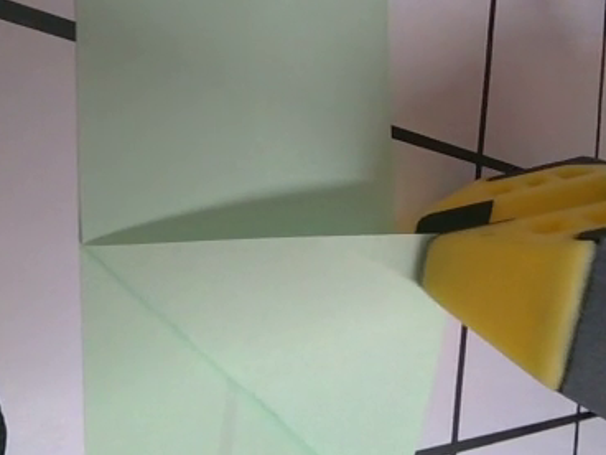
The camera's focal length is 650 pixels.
**I'd like to know the distance between the spot at pixel column 45, row 416 and the spot at pixel column 140, row 43. Use cm.**
Approximately 7.8 cm.

**Estimate how far from the lens the spot at pixel column 522, row 60 is. Use cm.**
Estimated at 25.0 cm.

**Quick one: depth of the spot at pixel column 140, row 43 (cm)?**
Maybe 13.7 cm.

